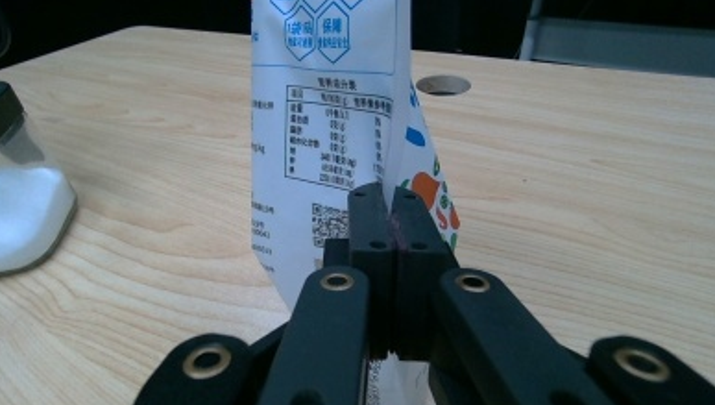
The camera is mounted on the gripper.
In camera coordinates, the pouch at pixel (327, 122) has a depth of 0.118 m.
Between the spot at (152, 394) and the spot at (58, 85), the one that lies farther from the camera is the spot at (58, 85).
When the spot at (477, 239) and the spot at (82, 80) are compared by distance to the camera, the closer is the spot at (477, 239).
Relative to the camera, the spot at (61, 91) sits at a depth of 0.432 m.
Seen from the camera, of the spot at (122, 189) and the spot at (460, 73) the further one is the spot at (460, 73).
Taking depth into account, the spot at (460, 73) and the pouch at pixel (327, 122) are 0.315 m apart.
